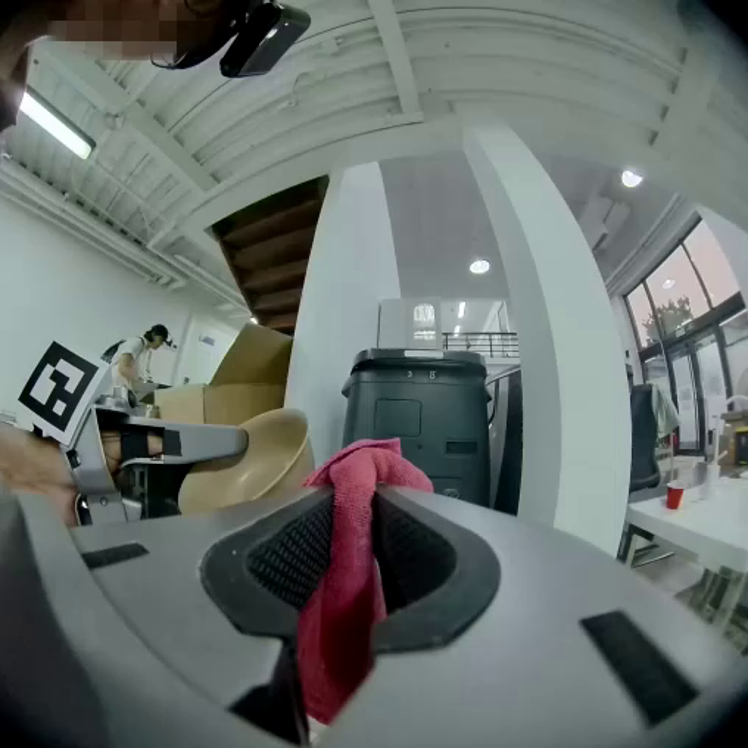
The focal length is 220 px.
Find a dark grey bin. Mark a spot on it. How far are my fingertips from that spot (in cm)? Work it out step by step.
Where the fingertips would meet: at (342, 479), depth ≈ 10.7 cm
Dark grey bin: at (430, 401), depth ≈ 72.7 cm
Ahead = object depth − fingertip depth = 72.7 − 10.7 = 62.0 cm
Right of the fingertips ≈ 25.7 cm
Down from the fingertips ≈ 3.4 cm
Straight-line distance = √(ahead² + right² + down²) = √(62.0² + 25.7² + 3.4²) = 67.2 cm
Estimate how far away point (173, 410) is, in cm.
76.1
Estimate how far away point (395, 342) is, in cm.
187.1
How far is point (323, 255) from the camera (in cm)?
100.8
